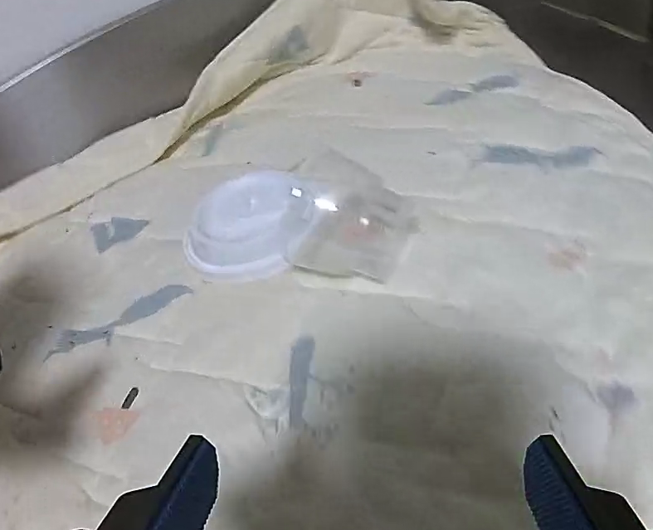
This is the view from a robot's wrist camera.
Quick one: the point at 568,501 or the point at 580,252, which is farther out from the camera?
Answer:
The point at 580,252.
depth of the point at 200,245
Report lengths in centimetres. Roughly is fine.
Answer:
30 centimetres.
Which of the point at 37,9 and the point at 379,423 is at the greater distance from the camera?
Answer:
The point at 37,9.
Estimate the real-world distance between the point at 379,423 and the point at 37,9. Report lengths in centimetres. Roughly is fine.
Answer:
44 centimetres.
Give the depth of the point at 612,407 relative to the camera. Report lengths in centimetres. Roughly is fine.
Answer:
19 centimetres.
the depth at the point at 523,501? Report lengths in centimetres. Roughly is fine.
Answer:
17 centimetres.
